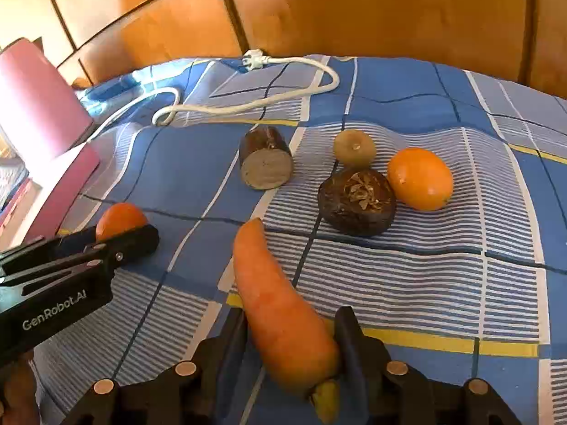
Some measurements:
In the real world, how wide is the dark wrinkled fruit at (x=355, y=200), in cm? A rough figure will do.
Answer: 4 cm, roughly.
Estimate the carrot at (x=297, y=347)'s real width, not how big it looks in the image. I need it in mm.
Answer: That'd be about 26 mm.
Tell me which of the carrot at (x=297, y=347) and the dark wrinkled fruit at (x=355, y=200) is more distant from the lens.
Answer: The farther one is the dark wrinkled fruit.
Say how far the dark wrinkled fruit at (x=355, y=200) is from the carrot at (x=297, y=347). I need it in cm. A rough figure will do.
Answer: Looks like 8 cm.
